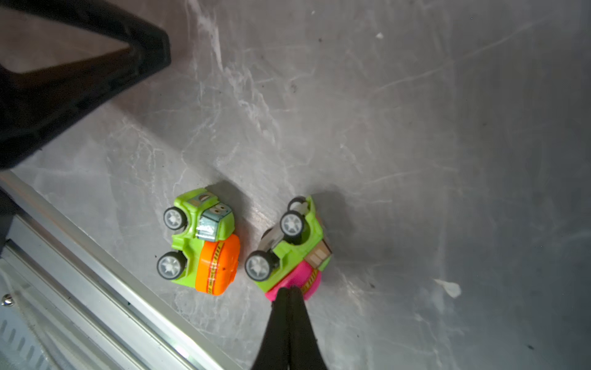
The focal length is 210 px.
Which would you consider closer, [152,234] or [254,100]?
[254,100]

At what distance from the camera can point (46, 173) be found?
0.154m

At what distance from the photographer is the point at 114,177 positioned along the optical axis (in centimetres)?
14.3

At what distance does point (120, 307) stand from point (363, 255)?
7.06 inches

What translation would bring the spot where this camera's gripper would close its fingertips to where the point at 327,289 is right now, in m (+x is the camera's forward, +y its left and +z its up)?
(0.028, -0.024, -0.011)

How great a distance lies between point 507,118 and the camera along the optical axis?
9.8 cm

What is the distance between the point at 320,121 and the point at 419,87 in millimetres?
51

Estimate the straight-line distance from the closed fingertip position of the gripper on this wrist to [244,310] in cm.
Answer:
5.6

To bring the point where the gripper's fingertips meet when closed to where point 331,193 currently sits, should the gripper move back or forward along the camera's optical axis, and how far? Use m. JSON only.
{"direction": "forward", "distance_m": 0.022}

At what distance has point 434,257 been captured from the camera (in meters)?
0.110

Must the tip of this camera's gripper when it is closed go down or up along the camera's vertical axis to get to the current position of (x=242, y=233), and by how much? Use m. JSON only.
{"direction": "up", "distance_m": 0.019}

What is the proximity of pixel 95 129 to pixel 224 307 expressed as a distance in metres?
0.143

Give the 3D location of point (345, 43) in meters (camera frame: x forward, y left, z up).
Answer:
(0.108, -0.030, 0.066)

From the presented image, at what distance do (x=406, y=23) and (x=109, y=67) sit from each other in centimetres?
14.0

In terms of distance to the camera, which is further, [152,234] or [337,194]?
[152,234]

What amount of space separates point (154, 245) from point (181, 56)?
0.116 meters

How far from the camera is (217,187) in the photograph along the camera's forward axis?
129mm

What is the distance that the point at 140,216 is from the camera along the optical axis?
14.2 cm

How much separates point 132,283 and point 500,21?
25.7 centimetres

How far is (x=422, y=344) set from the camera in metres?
0.115

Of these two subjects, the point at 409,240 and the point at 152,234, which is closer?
the point at 409,240

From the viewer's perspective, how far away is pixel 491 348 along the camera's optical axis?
0.109m

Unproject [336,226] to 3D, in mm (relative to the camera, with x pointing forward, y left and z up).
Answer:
(118, -27, -25)

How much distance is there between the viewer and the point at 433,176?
0.348 ft

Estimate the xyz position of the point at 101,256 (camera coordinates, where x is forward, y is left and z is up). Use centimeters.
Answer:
(15.2, 13.8, -5.4)
